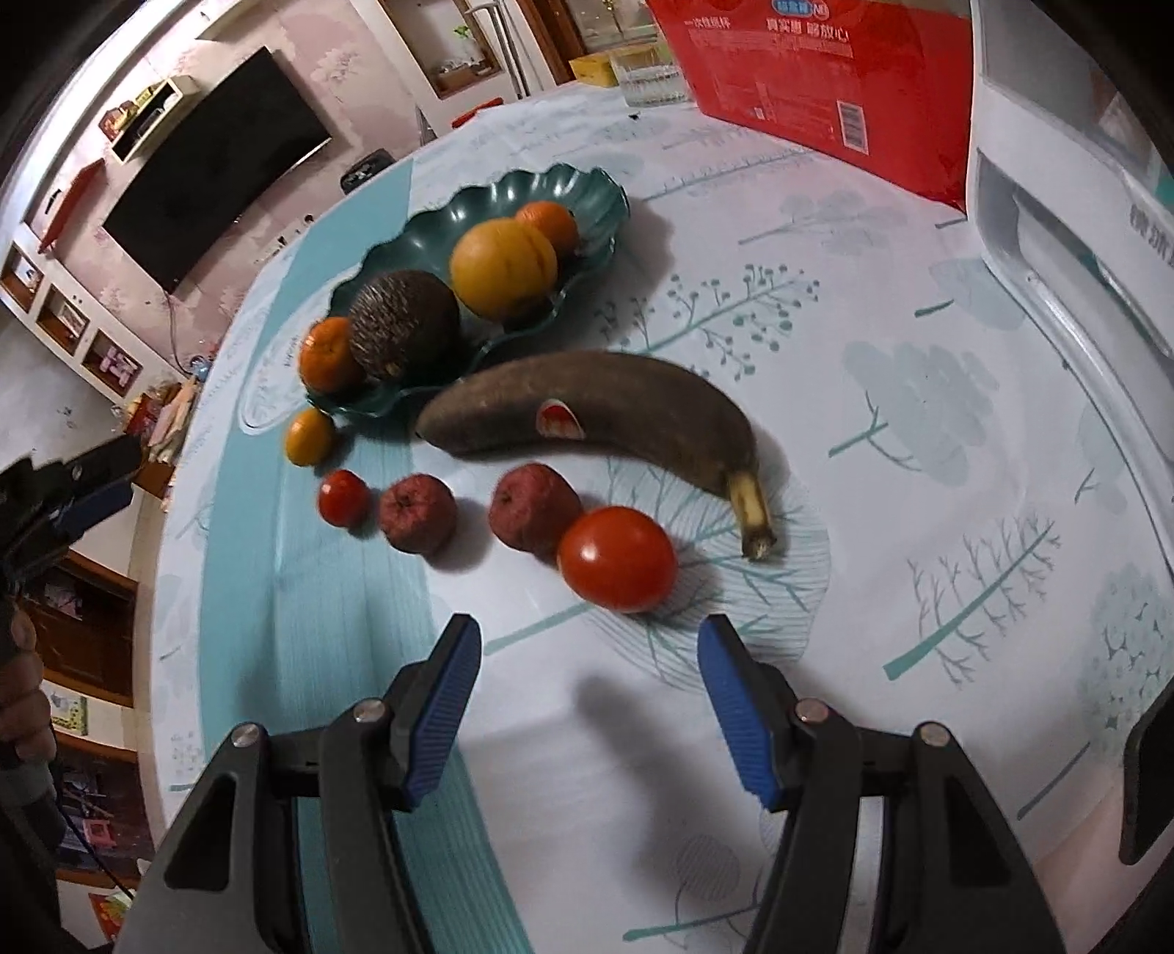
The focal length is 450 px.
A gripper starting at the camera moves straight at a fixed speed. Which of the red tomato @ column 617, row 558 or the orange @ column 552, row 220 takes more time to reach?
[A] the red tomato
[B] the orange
B
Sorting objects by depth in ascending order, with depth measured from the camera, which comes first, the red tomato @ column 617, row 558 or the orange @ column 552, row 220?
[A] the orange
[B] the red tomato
B
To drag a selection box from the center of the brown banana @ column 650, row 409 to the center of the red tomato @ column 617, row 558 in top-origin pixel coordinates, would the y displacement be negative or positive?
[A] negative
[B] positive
B
